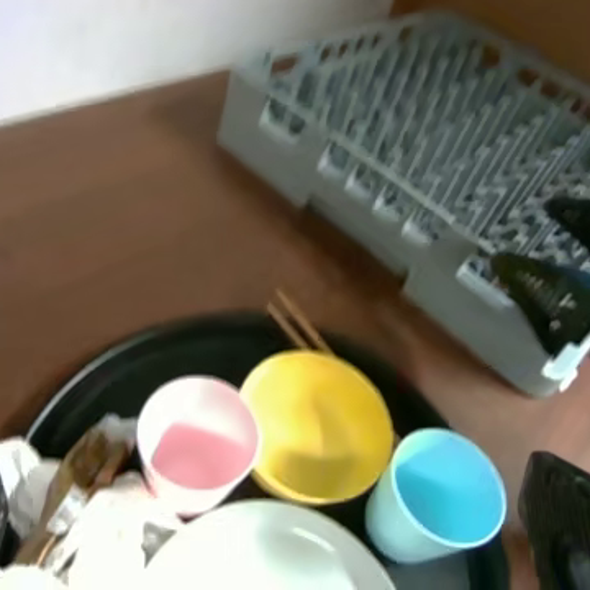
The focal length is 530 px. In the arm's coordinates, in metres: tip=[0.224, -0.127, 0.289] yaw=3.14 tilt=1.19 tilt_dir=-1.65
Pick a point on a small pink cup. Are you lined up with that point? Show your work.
Small pink cup: at (197, 426)
Spot straight below the gripper: below the picture
Offset right in the picture ≈ 0.000 m
Offset up in the picture ≈ 0.143 m
Picture right, in the arm's axes = (cos(yaw), sin(yaw)) = (cos(3.14), sin(3.14)) = (-1.000, 0.002)
Picture up, in the arm's axes = (-sin(yaw), cos(yaw)) = (-0.002, -1.000)
Move = offset right · picture right + offset up · picture up = 0.000 · (-1.000, 0.002) + 0.143 · (-0.002, -1.000) = (0.000, -0.143) m
Target = tip + move = (0.224, -0.127) + (0.000, -0.143) = (0.224, -0.270) m
Length of the move = √(0.000² + (-0.143)²) = 0.143 m
Lined up (within 0.02 m)? 0.143 ≥ 0.02, so no
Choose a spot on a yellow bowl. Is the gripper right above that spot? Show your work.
Yellow bowl: at (318, 407)
Spot straight below the gripper: below the picture
Offset right in the picture ≈ 0.100 m
Offset up in the picture ≈ 0.187 m
Picture right, in the arm's axes = (cos(yaw), sin(yaw)) = (cos(3.14), sin(3.14)) = (-1.000, 0.002)
Picture up, in the arm's axes = (-sin(yaw), cos(yaw)) = (-0.002, -1.000)
Move = offset right · picture right + offset up · picture up = 0.100 · (-1.000, 0.002) + 0.187 · (-0.002, -1.000) = (-0.100, -0.187) m
Target = tip + move = (0.224, -0.127) + (-0.100, -0.187) = (0.124, -0.314) m
Length of the move = √((-0.100)² + (-0.187)²) = 0.212 m
Lined up (within 0.02 m)? 0.212 ≥ 0.02, so no
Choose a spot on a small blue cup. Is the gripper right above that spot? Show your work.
Small blue cup: at (438, 497)
Spot straight below the gripper: below the picture
Offset right in the picture ≈ 0.181 m
Offset up in the picture ≈ 0.109 m
Picture right, in the arm's axes = (cos(yaw), sin(yaw)) = (cos(3.14), sin(3.14)) = (-1.000, 0.002)
Picture up, in the arm's axes = (-sin(yaw), cos(yaw)) = (-0.002, -1.000)
Move = offset right · picture right + offset up · picture up = 0.181 · (-1.000, 0.002) + 0.109 · (-0.002, -1.000) = (-0.181, -0.109) m
Target = tip + move = (0.224, -0.127) + (-0.181, -0.109) = (0.043, -0.236) m
Length of the move = √((-0.181)² + (-0.109)²) = 0.211 m
Lined up (within 0.02 m)? 0.211 ≥ 0.02, so no
